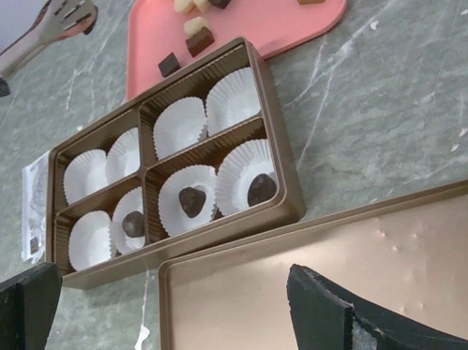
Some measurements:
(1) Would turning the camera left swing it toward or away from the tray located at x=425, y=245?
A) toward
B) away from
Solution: B
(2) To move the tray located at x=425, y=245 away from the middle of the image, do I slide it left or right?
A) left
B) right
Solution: B
